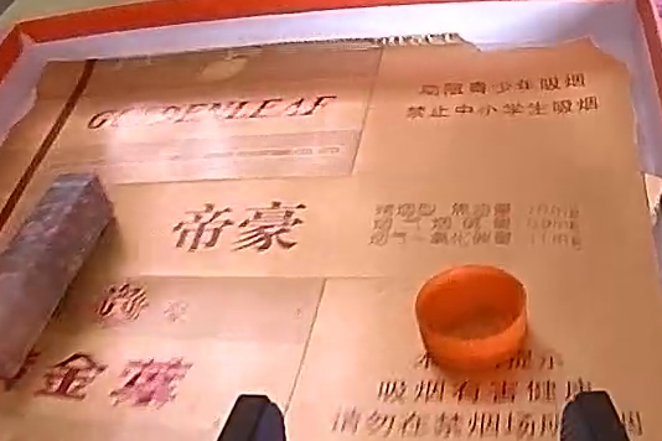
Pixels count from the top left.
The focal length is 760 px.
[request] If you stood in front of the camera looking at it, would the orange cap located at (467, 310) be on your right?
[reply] no
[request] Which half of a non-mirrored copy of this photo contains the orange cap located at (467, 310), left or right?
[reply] right
